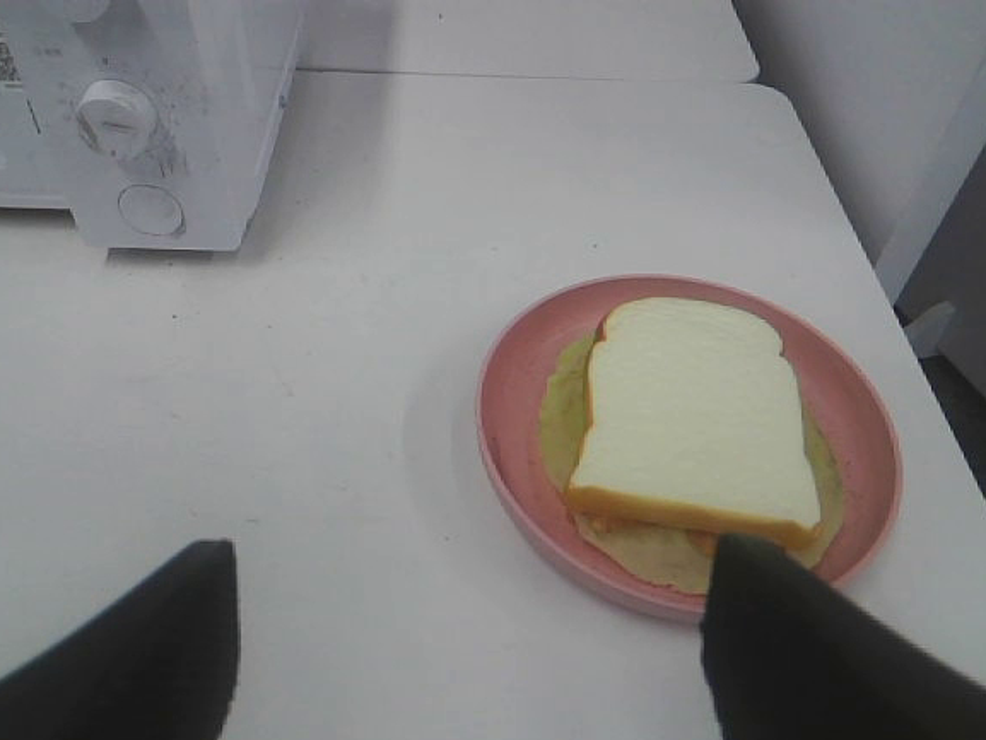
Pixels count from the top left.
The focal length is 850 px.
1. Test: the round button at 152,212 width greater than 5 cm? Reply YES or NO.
NO
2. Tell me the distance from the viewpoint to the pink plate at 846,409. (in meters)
0.442 m
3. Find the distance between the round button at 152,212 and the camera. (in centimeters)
49.7 cm
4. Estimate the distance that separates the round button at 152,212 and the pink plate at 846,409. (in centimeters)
39.8 cm
